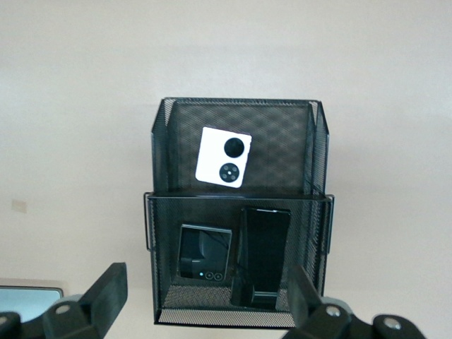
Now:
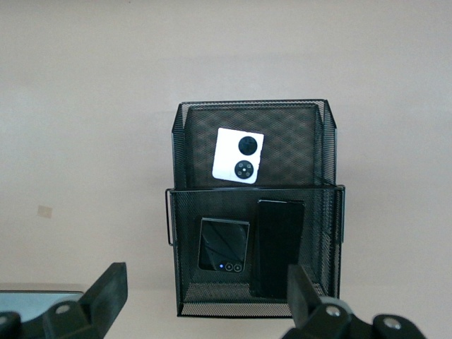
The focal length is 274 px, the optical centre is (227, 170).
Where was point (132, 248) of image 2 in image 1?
[112, 247]
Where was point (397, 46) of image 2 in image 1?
[400, 44]
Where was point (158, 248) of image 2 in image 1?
[139, 247]
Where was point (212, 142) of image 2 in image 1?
[196, 141]
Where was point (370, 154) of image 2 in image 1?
[363, 158]
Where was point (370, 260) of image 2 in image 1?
[356, 266]
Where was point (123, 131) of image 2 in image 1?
[103, 124]
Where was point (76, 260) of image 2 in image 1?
[53, 256]
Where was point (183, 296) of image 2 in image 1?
[162, 302]
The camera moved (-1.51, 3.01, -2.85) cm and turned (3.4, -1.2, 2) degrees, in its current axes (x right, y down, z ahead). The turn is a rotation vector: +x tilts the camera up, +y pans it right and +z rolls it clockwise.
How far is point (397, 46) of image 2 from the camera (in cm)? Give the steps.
Same point in image 1: (400, 44)
Lens distortion: small
With the camera's turn undone = (400, 44) rotated by (-3.4, 1.2, -2) degrees = (399, 56)
Shift in y = 56 - 46 = 10 px
Pixels from centre = 56 - 170 = -114 px
Depth = (focal length * move down - pixels from centre * move ahead) / shift = (274 * 3.01 - (-114) * (-2.85)) / 10 = (824.74 - 324.9) / 10 = 499.84 / 10 = 50.0 cm
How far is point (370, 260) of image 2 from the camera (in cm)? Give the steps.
Same point in image 1: (356, 266)
Lens distortion: small
With the camera's turn undone = (356, 266) rotated by (-3.4, 1.2, -2) degrees = (370, 281)
Shift in y = 281 - 260 = 21 px
Pixels from centre = 281 - 170 = 111 px
Depth = (focal length * move down - pixels from centre * move ahead) / shift = (274 * 3.01 - 111 * (-2.85)) / 21 = (824.74 - (-316.35)) / 21 = 1141.09 / 21 = 54.3 cm
